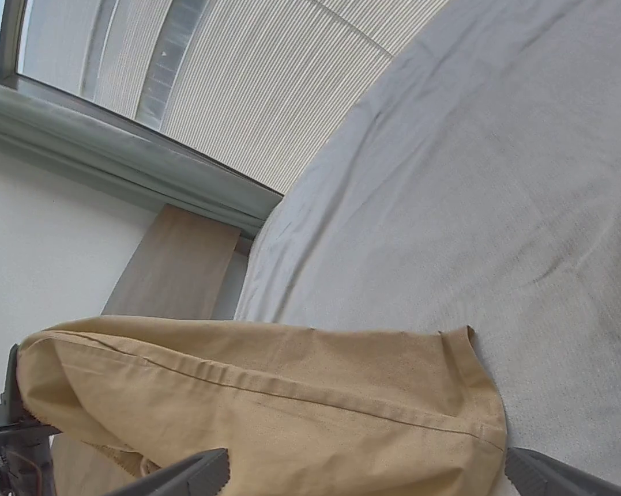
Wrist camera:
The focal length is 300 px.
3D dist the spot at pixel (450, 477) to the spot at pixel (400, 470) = 1.2 inches
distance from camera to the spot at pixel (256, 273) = 43.8 inches
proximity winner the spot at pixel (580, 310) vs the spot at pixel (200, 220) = the spot at pixel (580, 310)
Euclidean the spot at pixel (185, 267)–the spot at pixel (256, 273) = 14.1 inches
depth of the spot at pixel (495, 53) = 14.2 inches
